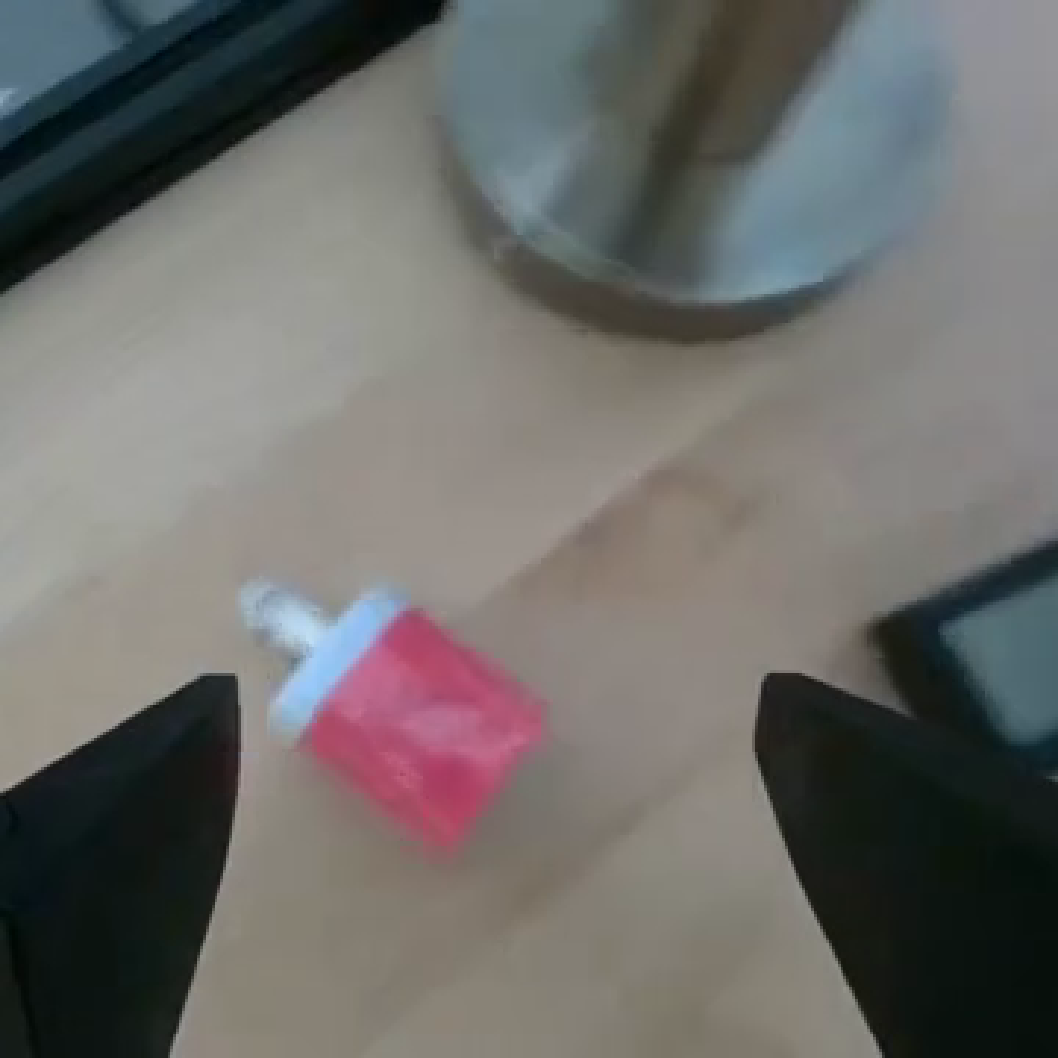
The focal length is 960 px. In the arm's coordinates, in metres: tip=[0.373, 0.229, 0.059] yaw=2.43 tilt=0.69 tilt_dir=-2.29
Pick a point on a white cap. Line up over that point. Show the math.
White cap: at (339, 659)
Going straight down, the gripper lands at: (478, 736)
Error right in the image ≈ -0.020 m
Error up in the image ≈ 0.011 m
Image right, in the arm's axes = (cos(yaw), sin(yaw)) = (cos(2.43), sin(2.43)) = (-0.757, 0.653)
Image up, in the arm's axes = (-sin(yaw), cos(yaw)) = (-0.653, -0.757)
Move = error right · image right + error up · image up = -0.020 · (-0.757, 0.653) + 0.011 · (-0.653, -0.757) = (0.008, -0.021) m
Target = tip + move = (0.373, 0.229) + (0.008, -0.021) = (0.381, 0.208) m
Length of the move = √(0.008² + (-0.021)²) = 0.022 m
Already lined up (within 0.02 m)? 0.022 ≥ 0.02, so no
